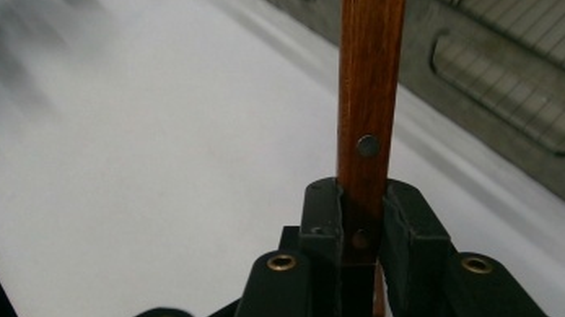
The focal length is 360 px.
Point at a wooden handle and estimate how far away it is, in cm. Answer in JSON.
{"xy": [373, 4], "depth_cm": 7.5}
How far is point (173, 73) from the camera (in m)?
0.268
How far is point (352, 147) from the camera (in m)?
0.086
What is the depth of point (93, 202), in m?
0.235
